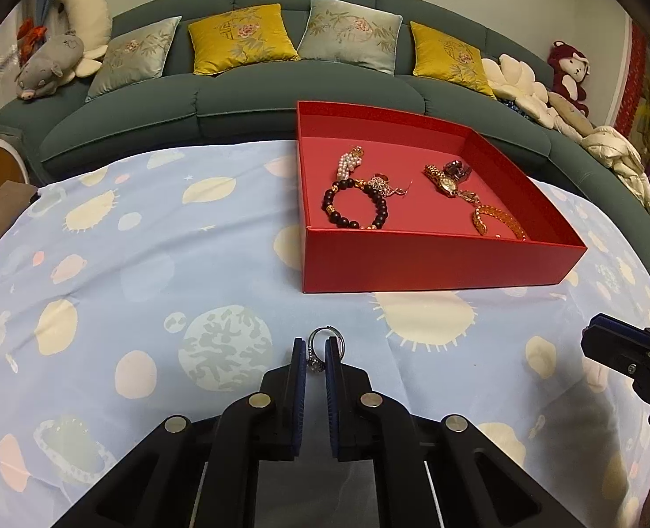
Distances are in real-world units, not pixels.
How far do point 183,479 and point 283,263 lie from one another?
138mm

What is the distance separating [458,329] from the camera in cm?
15.0

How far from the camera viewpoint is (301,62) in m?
0.834

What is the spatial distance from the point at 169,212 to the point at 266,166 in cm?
10.7

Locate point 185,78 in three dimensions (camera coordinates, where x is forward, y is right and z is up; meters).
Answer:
(0.711, -0.484, 0.669)

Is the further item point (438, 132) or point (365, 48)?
point (365, 48)

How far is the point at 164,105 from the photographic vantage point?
611 mm

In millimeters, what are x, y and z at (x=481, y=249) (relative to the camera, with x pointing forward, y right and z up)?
(141, 91, 10)

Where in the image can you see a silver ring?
(323,350)

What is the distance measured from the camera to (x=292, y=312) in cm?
15.0

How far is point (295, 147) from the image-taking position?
29.1cm

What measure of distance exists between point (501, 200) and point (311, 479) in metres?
0.326

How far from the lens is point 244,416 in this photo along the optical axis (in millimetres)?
68

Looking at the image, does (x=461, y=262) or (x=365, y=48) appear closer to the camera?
(x=461, y=262)

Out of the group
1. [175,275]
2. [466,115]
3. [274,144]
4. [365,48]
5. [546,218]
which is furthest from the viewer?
[365,48]

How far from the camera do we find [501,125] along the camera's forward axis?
769 mm

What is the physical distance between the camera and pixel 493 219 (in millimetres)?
240

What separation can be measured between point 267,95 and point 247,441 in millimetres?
807
